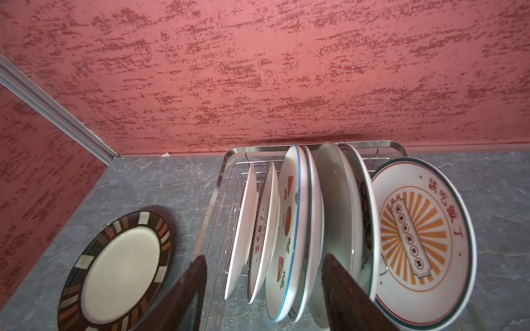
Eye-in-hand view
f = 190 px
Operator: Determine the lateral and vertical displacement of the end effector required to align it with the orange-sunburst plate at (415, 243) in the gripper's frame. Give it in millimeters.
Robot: 177 mm to the right, 86 mm down
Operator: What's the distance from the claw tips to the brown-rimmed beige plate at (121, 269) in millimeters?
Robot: 419 mm
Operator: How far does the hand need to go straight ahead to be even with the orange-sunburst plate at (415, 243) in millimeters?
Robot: 92 mm
